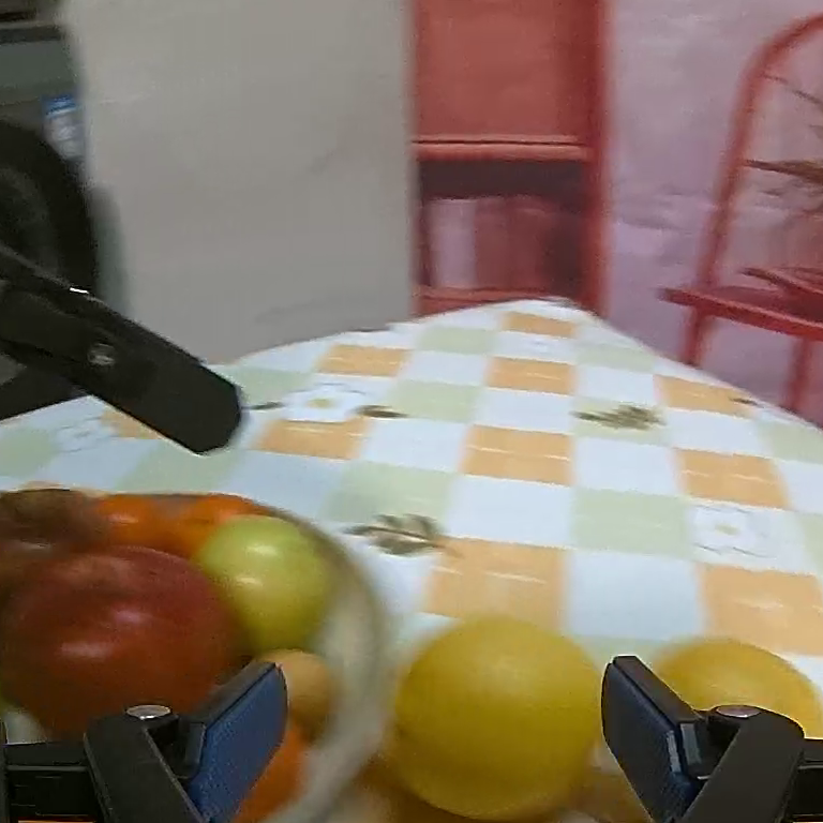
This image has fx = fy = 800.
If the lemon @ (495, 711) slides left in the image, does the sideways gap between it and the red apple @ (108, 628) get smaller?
Yes.
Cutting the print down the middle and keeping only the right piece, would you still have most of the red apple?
No.
